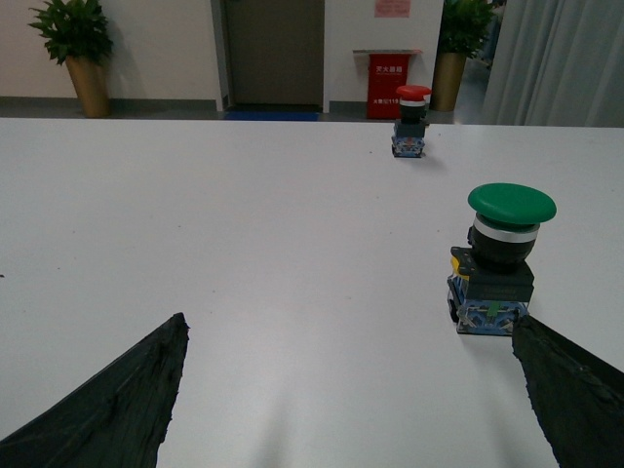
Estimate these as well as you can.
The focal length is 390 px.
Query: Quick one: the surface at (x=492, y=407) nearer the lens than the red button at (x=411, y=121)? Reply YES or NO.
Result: YES
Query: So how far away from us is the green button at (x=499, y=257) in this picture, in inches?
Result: Estimated at 6.9 inches.
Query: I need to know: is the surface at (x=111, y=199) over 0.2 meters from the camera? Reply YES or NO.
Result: YES
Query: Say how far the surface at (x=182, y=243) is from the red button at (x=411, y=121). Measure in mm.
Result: roughly 285 millimeters
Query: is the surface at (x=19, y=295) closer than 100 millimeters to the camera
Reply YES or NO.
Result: NO
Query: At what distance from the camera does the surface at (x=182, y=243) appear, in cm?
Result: Depth: 29.8 centimeters.
